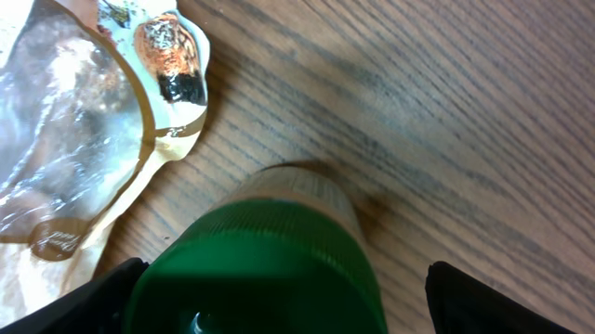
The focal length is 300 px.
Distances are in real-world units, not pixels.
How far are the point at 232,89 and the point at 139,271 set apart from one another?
0.297 feet

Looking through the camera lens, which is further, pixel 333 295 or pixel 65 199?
pixel 65 199

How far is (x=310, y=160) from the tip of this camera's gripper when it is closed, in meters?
0.064

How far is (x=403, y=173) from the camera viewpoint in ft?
0.468

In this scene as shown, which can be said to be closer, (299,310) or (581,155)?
(299,310)

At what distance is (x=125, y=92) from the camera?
126 millimetres

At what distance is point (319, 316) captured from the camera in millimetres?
65

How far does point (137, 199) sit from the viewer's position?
15.9 centimetres

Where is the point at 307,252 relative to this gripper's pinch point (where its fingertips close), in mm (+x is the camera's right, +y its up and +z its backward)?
(3, 16, 31)

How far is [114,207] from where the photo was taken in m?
0.135

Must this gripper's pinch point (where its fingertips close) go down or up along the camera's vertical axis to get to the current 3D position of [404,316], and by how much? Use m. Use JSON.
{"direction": "down", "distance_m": 0.043}

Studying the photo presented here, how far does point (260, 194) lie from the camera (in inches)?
3.62

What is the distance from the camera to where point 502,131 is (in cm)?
13.5

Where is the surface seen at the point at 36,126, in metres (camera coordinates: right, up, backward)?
(-0.104, 0.016, -0.121)

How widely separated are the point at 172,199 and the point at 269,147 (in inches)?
2.30

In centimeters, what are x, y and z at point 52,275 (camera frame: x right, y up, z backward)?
(-10.7, -4.8, -13.1)

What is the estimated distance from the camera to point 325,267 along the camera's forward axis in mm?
64

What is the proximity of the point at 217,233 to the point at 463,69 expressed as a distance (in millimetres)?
127

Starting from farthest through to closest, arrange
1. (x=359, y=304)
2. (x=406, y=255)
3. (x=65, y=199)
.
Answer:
1. (x=406, y=255)
2. (x=65, y=199)
3. (x=359, y=304)

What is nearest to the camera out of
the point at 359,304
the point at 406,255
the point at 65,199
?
the point at 359,304

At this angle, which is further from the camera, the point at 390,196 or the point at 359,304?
the point at 390,196

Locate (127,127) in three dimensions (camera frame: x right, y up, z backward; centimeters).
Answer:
(-7.2, 1.6, -12.9)

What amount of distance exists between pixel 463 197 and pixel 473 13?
8.2cm

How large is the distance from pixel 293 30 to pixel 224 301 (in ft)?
0.384

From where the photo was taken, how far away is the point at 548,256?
14.2 cm

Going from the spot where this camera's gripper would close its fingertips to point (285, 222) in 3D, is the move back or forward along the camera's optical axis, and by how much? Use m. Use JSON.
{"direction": "back", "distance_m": 0.024}
